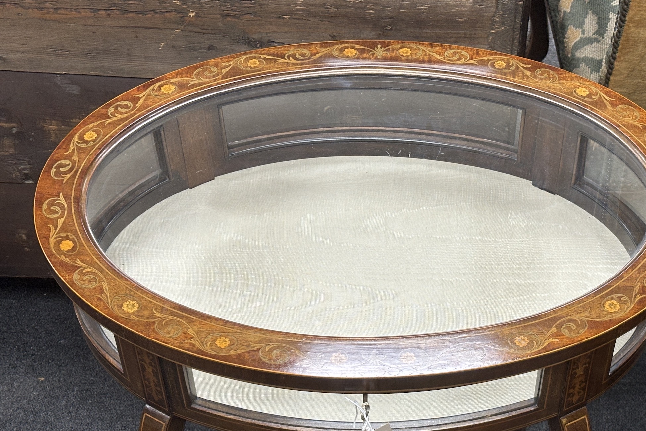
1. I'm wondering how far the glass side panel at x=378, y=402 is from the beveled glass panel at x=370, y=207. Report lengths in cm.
Straight line: 26 cm.
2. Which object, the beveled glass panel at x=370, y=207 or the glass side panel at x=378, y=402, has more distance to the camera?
The farther one is the beveled glass panel.
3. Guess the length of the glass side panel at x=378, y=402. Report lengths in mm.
It measures roughly 283 mm.
